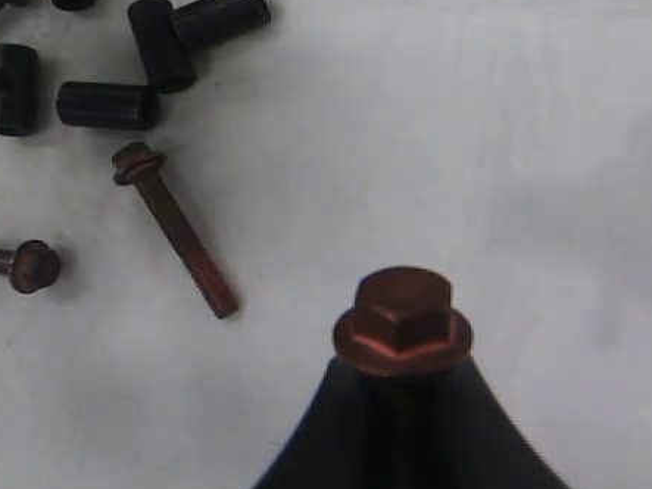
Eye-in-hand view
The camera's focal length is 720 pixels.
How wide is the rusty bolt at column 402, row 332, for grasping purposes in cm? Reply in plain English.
Side to side, the width of the rusty bolt at column 402, row 332 is about 1.7 centimetres.
